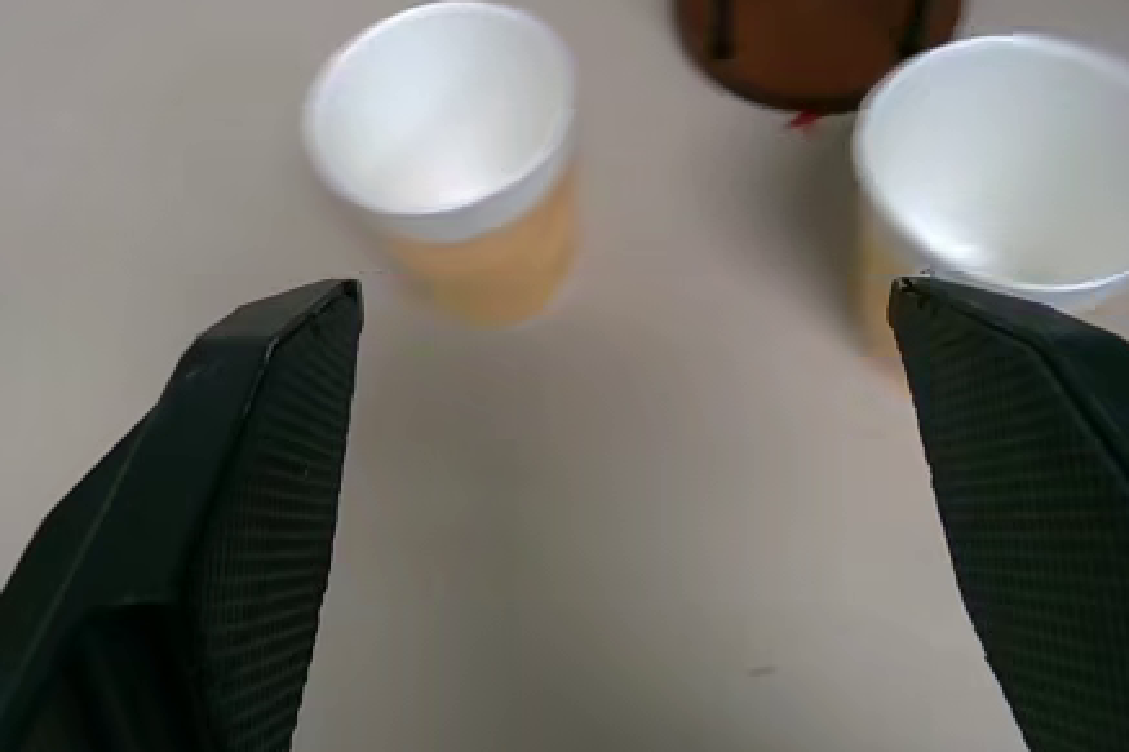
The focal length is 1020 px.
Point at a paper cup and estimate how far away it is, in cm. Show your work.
Location: (440, 117)
Opposite edges: (439, 3), (439, 306)
Apparent size = 306 - 3 = 303 px
True size ≈ 8.6 cm
Distance from the camera = focal length · true size / apparent size = 1020 · 8.6 / 303 = 29.0 cm
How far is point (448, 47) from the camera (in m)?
0.29
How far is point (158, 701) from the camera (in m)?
0.06
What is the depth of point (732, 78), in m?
0.35
